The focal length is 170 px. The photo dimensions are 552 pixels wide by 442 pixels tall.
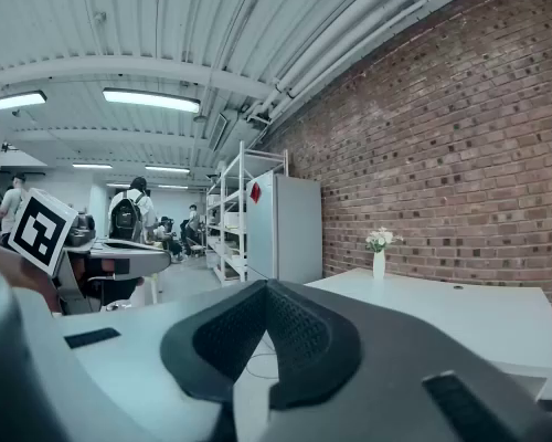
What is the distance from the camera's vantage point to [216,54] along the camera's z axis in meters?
1.25

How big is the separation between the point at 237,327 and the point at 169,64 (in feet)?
7.84

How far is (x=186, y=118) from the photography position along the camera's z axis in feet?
8.09

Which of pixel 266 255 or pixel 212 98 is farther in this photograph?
pixel 212 98

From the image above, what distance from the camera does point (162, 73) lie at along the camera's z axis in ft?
3.95

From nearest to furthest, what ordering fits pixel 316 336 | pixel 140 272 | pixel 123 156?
pixel 316 336, pixel 140 272, pixel 123 156

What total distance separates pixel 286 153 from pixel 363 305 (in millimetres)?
2128

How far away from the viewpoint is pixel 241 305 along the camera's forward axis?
85 mm

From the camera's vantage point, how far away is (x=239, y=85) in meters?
1.62

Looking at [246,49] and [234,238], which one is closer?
[246,49]

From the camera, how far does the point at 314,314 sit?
2.85 inches

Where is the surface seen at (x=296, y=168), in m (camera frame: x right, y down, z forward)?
(0.255, -0.641, 1.981)

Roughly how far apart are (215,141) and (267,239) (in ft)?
8.23

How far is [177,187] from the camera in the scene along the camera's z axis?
4.13 metres

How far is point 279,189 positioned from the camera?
51.17 inches

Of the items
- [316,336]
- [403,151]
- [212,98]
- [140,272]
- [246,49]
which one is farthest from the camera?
[212,98]

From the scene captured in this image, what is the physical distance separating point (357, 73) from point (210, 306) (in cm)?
188.3

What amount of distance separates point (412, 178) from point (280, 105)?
1632 millimetres

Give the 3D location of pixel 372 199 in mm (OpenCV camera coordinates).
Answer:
(733, -150, 1169)

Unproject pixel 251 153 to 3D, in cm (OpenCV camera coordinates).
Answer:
(-29.0, -79.3, 184.1)

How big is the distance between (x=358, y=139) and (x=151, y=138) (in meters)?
3.77

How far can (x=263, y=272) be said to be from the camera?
4.573 ft

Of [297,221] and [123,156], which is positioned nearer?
[297,221]
